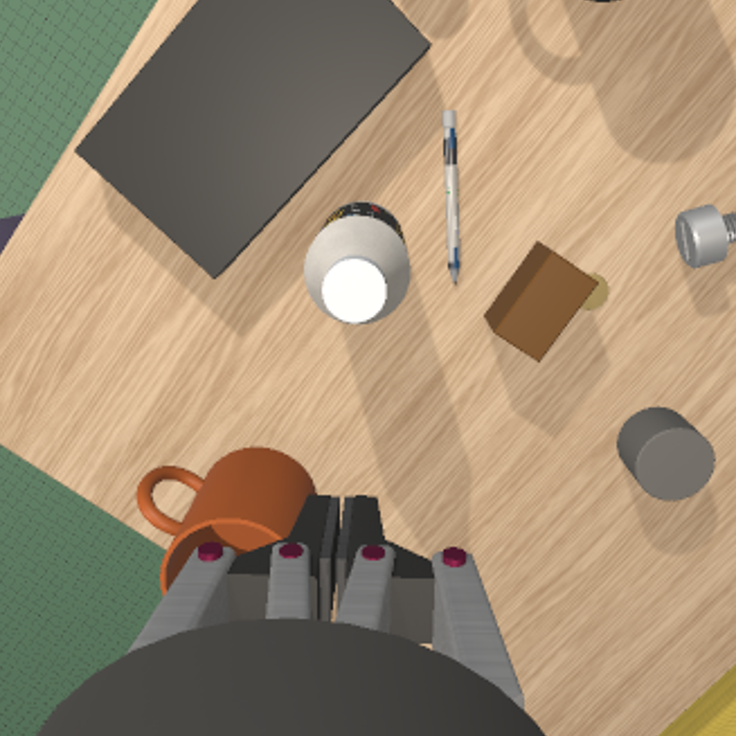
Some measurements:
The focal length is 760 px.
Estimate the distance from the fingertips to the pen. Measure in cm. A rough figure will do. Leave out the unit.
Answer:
36
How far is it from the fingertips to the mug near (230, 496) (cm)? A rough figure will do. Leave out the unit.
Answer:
32
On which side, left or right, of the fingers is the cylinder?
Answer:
right
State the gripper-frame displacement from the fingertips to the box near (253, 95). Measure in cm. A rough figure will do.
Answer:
left by 7 / up by 10 / forward by 33
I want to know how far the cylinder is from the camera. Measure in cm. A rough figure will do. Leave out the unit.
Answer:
51
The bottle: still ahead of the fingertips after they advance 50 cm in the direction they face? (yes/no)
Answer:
no
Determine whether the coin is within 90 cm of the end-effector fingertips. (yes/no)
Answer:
yes
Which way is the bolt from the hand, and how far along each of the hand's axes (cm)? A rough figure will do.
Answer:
right by 21 / up by 2 / forward by 33
